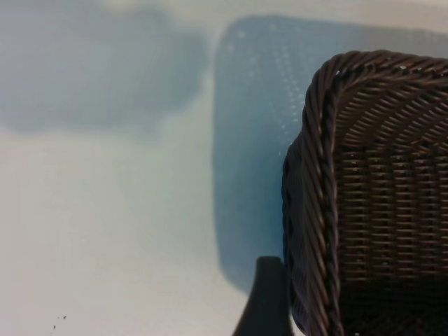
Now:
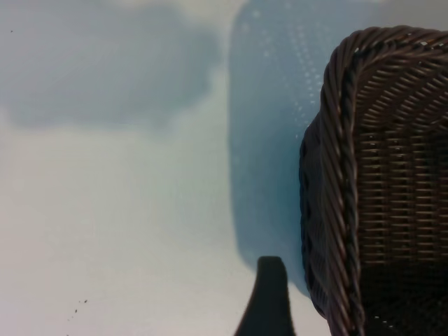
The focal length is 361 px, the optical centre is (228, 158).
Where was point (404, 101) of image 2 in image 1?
[384, 121]
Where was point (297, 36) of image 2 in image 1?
[282, 55]
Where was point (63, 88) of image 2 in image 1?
[48, 101]
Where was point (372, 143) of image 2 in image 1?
[353, 162]
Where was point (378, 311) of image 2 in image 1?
[358, 328]
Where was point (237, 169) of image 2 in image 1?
[220, 184]
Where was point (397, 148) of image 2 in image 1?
[378, 167]
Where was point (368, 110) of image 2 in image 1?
[349, 130]
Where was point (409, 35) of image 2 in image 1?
[389, 59]
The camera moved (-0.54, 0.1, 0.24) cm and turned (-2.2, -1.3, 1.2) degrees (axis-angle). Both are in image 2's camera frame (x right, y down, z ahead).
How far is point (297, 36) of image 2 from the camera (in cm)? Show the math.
In image 1: (282, 55)
Lens distortion: small
Without the rotation = (282, 55) rotated by (2.2, 1.3, -1.2) degrees = (289, 38)
Shift in x = 289 - 297 = -8 px, too small to triangulate
Depth ≈ 24.5 cm
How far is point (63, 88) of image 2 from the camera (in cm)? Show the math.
In image 1: (48, 101)
Lens distortion: small
Without the rotation = (48, 101) rotated by (2.2, 1.3, -1.2) degrees = (56, 91)
Shift in x = 56 - 63 = -7 px, too small to triangulate
Depth ≈ 22.0 cm
